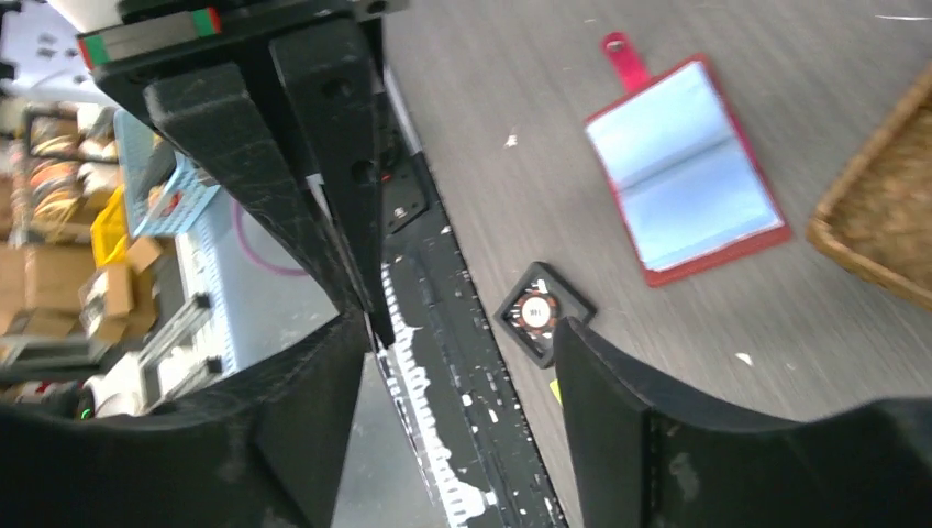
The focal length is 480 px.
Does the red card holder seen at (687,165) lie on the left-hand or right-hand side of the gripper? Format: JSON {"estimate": "right"}
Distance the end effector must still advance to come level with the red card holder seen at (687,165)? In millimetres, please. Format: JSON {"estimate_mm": 208}
